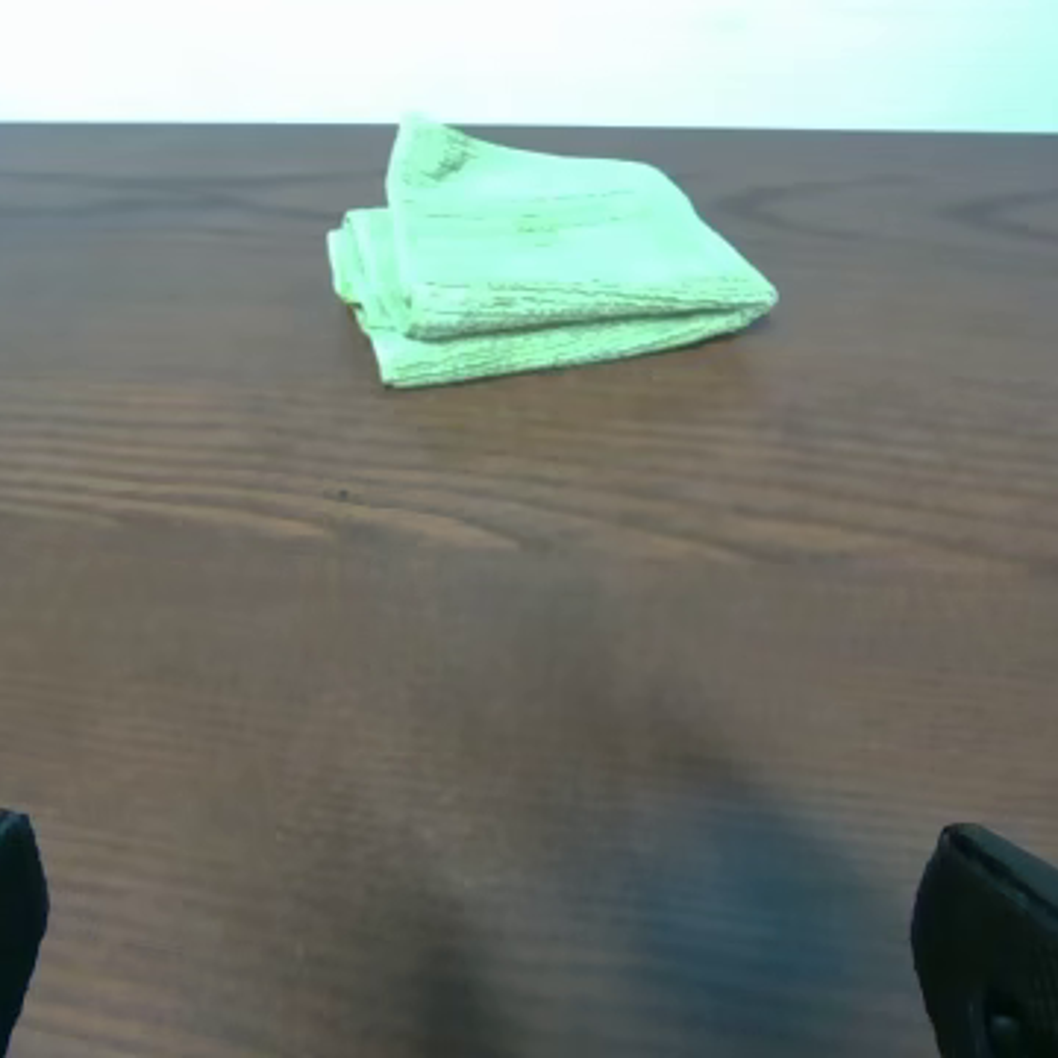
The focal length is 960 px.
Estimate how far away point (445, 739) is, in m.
0.261
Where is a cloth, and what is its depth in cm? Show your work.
Location: (533, 263)
Opposite edges: (334, 264), (695, 213)
Size in pixels = √((695 − 334)² + (264 − 213)²) = 365 px
Actual size ≈ 15.2 cm
Depth = focal length × actual size ÷ size in pixels = 960 × 15.2 ÷ 365 = 40.0 cm
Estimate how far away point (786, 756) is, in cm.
25.4
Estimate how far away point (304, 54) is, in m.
0.574
